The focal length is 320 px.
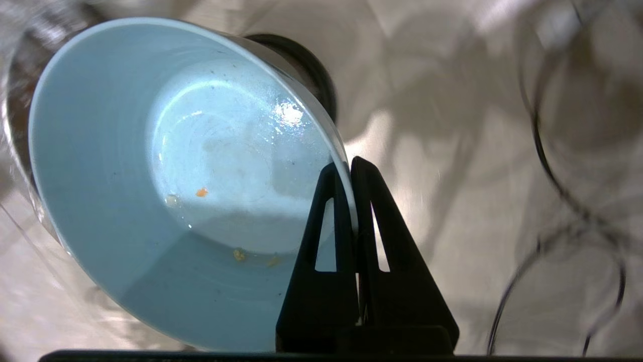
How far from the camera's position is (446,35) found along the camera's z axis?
1.432 feet

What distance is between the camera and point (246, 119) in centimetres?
14.3

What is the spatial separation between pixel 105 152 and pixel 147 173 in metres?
0.021

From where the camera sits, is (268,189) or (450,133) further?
(450,133)

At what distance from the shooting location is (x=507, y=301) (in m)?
0.502

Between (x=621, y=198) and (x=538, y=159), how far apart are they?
117 millimetres

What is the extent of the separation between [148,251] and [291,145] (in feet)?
0.282

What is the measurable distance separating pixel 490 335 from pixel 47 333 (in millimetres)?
1011

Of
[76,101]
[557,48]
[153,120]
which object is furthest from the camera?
[557,48]

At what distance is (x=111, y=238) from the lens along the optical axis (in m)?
0.146

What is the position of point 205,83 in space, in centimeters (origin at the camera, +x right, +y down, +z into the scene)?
(-5.1, -4.3, 14.0)

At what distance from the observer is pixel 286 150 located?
14.4 cm

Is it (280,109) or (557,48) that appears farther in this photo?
(557,48)

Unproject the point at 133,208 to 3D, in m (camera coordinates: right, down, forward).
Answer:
(-0.090, 0.012, 0.153)

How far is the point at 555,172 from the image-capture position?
444 millimetres

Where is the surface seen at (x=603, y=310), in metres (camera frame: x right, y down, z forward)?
(0.408, 0.186, 0.469)

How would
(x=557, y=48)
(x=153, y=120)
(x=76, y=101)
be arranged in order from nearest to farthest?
1. (x=76, y=101)
2. (x=153, y=120)
3. (x=557, y=48)

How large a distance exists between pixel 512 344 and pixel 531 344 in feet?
0.089

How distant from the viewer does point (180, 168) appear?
6.18 inches

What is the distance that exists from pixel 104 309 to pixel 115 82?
0.806 meters

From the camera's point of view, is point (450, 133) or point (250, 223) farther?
point (450, 133)

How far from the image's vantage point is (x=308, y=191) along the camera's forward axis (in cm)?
14.7

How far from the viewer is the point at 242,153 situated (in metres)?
0.149
